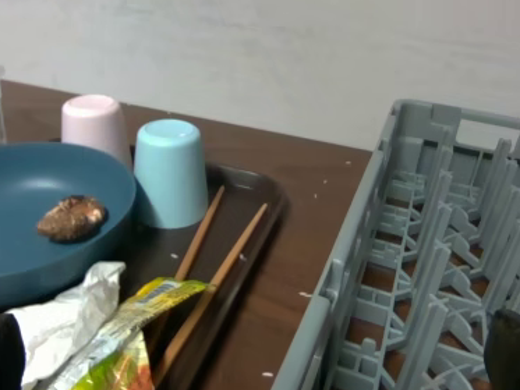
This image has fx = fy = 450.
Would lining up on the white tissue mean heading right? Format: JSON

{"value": false}

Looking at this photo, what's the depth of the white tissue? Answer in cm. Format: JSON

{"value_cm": 26.6}

